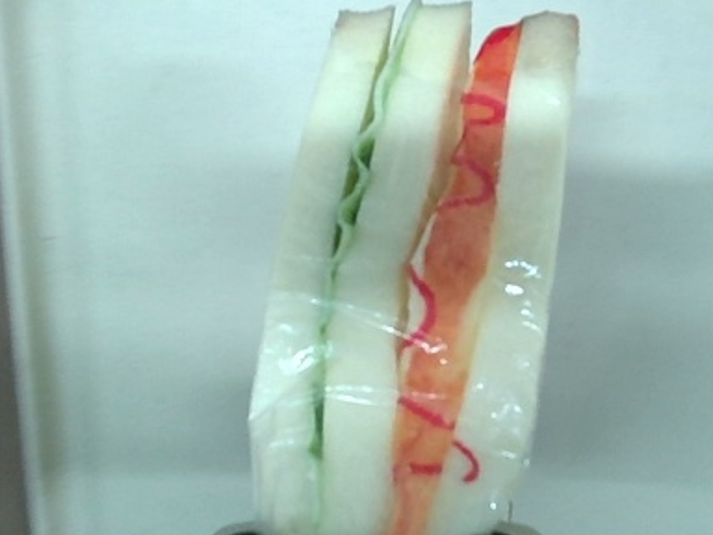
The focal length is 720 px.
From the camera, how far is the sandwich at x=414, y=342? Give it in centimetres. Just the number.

11.5

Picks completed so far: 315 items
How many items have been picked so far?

So far, 315 items have been picked.

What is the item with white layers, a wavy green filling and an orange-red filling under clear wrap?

It looks like a sandwich, possibly a replica.

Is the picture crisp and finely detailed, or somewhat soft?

Somewhat soft

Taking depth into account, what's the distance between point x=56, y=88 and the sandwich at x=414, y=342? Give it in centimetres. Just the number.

17.4

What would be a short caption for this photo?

Wrapped sandwich on a pale surface

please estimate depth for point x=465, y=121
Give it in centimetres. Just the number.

12.1

